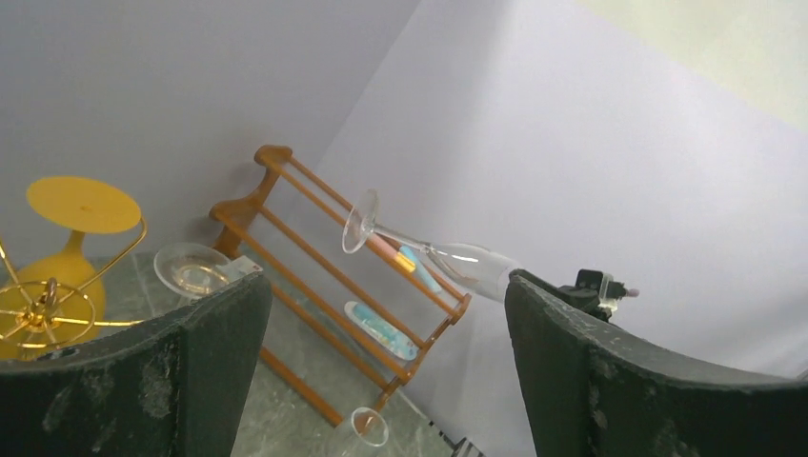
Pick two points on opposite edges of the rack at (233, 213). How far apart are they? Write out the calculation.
Actual size ≈ 49.2 cm
Edge pixels: (235, 200), (425, 355)
Apparent size = √((425 - 235)² + (355 - 200)²) = 245 px
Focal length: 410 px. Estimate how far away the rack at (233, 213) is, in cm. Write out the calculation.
Depth = focal length × actual size / apparent size = 410 × 49.2 / 245 = 82.3 cm
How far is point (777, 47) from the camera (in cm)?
75.3
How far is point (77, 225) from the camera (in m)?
0.309
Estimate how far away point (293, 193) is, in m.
1.060
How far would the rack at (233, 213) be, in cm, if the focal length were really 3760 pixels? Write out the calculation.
Depth = focal length × actual size / apparent size = 3760 × 49.2 / 245 = 755.1 cm
